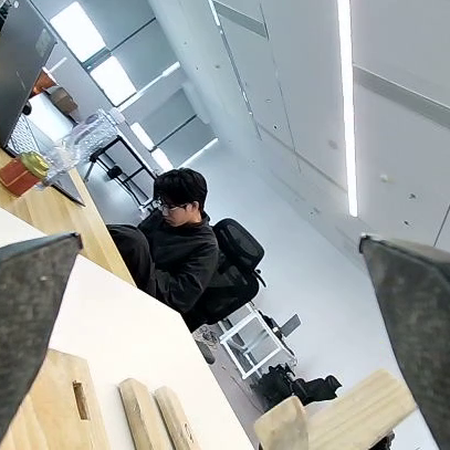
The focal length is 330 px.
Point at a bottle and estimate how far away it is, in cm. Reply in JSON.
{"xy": [97, 129], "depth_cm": 69.8}
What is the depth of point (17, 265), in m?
0.065
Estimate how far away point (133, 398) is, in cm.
37.8
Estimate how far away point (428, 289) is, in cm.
6.6
